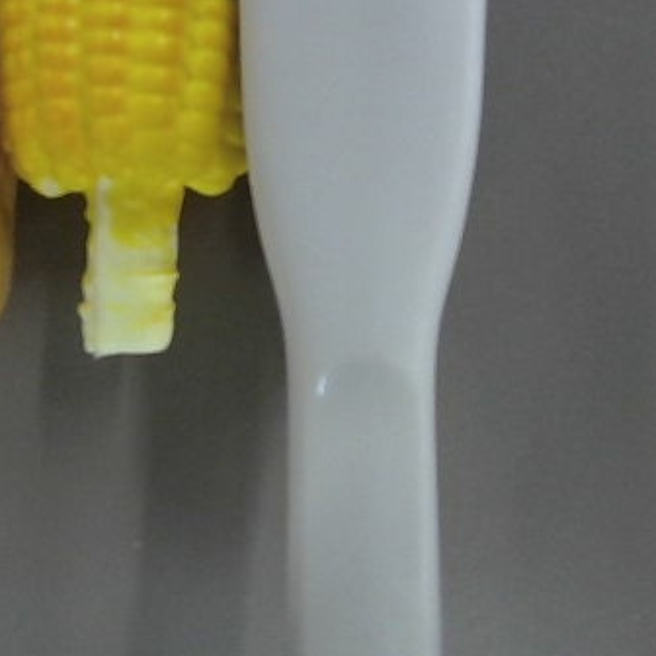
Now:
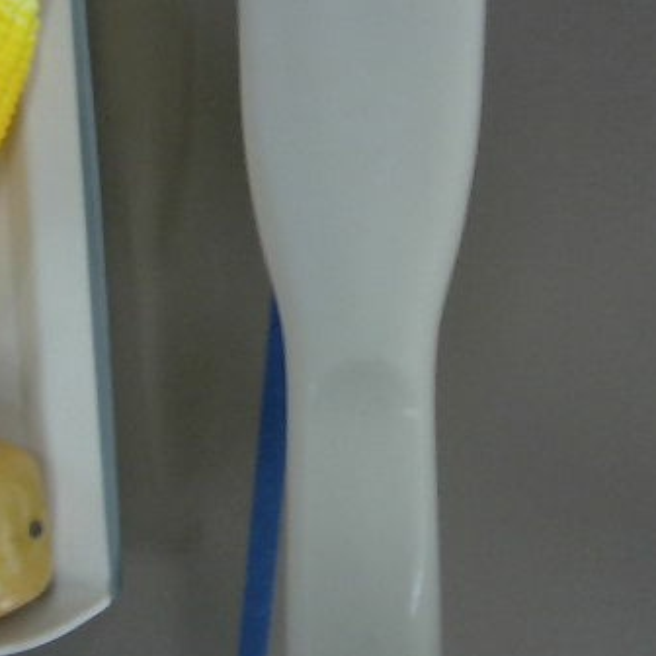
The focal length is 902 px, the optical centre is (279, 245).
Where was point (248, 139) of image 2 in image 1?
moved
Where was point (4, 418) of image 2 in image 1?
out of view
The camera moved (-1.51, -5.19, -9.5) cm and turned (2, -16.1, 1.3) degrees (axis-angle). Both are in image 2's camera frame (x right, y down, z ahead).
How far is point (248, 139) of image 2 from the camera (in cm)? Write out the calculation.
In image 1: it moved, so can't triangulate
Estimated depth ≈ 13.0 cm
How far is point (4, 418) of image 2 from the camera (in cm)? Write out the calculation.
In image 1: out of view, so can't triangulate
Estimated depth ≈ 31.3 cm
